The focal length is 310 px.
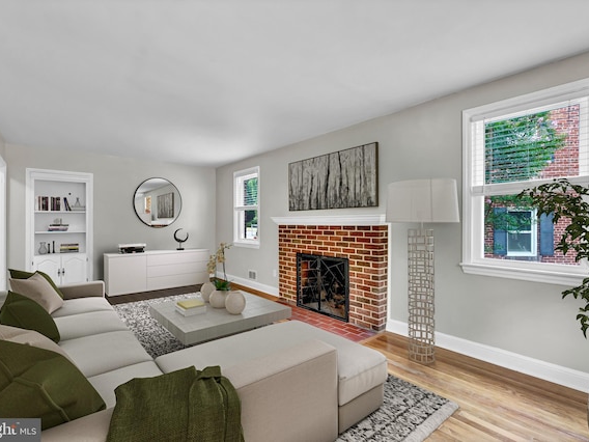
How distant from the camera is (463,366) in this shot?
8.38ft

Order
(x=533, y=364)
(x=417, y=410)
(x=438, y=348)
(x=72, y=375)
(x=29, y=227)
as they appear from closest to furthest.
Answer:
(x=72, y=375)
(x=417, y=410)
(x=533, y=364)
(x=438, y=348)
(x=29, y=227)

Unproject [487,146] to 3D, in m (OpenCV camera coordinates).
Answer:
(1.70, -0.65, 2.72)

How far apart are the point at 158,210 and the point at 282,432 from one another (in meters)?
5.42

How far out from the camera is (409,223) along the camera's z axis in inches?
129

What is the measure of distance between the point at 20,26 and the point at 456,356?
3.97 meters

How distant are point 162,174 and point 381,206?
172 inches

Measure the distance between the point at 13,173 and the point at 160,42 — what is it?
4264mm

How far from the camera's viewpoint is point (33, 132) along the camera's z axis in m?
4.12

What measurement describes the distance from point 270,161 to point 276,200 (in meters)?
0.68

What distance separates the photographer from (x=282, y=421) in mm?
1349

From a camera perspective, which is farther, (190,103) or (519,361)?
(190,103)

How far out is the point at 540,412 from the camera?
194 cm

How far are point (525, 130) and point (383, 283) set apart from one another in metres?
1.92

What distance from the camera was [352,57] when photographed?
2248 mm

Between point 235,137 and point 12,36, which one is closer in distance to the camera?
point 12,36

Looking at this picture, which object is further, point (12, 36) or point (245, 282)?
point (245, 282)

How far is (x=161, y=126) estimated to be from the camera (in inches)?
150

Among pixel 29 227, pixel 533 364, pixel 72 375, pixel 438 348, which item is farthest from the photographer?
pixel 29 227

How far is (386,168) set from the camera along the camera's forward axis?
3452 mm

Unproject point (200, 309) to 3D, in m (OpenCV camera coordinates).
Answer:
(-0.85, 0.80, 2.85)

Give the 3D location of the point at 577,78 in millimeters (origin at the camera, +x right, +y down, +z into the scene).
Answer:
(2027, -1023, 2205)

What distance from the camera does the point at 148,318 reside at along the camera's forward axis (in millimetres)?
3879
